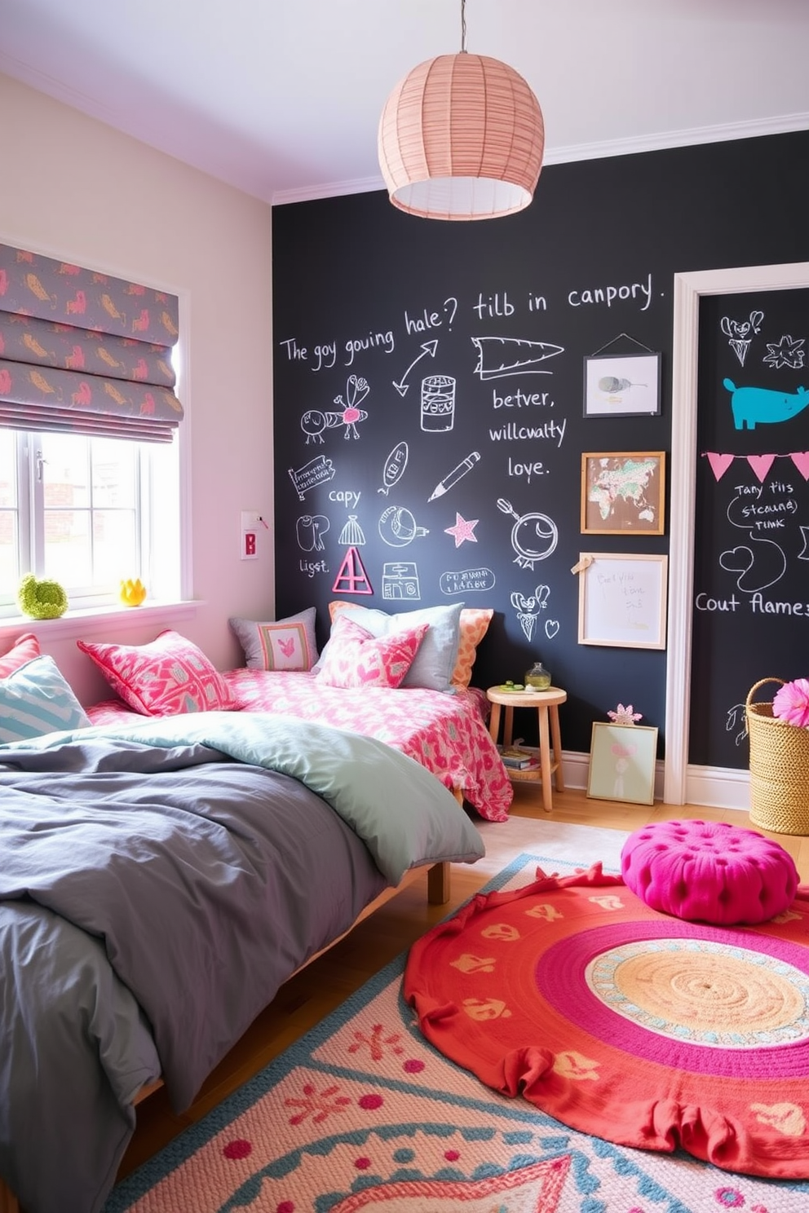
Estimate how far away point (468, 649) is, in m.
4.61
